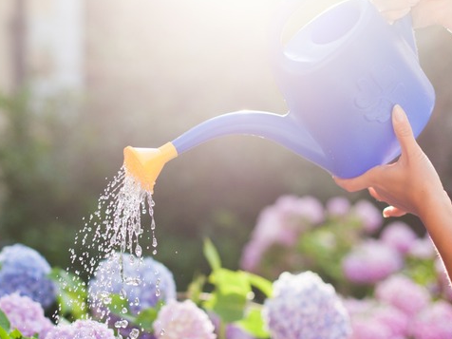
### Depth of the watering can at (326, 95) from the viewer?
154.3 centimetres.

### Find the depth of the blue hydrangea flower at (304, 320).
181.9 centimetres.

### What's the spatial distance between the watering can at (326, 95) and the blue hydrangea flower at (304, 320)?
41.3 centimetres.

